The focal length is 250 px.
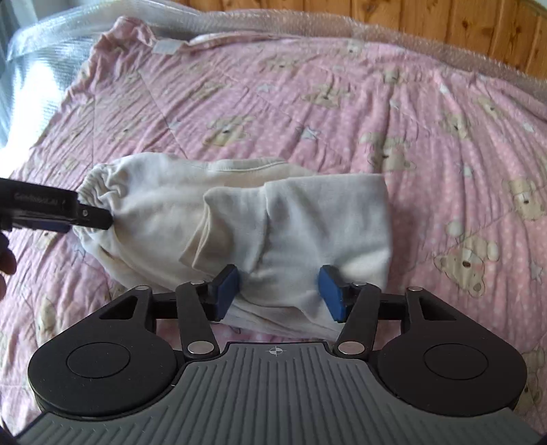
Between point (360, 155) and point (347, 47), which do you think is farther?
point (347, 47)

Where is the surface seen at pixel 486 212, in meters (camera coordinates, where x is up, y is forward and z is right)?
(0.006, 0.176, 0.189)

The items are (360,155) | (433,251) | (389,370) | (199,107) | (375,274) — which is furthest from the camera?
(199,107)

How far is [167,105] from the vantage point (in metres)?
0.322

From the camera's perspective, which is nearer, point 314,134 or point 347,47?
point 314,134

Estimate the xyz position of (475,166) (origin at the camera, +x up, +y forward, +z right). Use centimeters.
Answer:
(5.4, 20.6, 20.5)

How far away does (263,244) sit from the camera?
0.144 m

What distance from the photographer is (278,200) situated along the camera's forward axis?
0.466 ft

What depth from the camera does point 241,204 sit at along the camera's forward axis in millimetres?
148

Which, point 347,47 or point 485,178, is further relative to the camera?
point 347,47

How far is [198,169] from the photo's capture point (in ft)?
0.583

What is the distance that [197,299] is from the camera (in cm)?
8.2

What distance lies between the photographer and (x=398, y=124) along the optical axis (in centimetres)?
24.8

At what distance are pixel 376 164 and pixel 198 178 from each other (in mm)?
153

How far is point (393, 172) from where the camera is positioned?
0.210 meters

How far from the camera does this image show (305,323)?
135 mm

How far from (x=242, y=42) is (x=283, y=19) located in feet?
0.308

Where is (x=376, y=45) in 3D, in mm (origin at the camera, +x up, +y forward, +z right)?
(312, 358, 175)

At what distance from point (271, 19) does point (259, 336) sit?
0.521 metres

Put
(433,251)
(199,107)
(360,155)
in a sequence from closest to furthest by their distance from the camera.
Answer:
(433,251)
(360,155)
(199,107)

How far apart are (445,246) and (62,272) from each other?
1.136ft

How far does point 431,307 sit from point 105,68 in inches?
25.64

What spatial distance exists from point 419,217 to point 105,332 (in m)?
0.208
